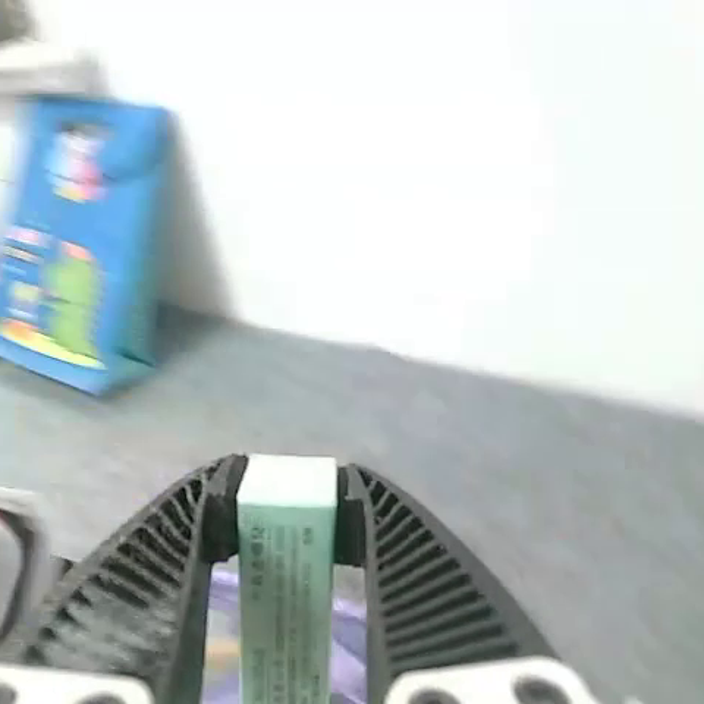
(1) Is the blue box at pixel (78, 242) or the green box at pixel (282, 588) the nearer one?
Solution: The green box.
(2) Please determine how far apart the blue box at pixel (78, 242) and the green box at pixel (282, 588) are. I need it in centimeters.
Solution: Approximately 60.8 cm.
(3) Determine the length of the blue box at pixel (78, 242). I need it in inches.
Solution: Approximately 10.9 in.
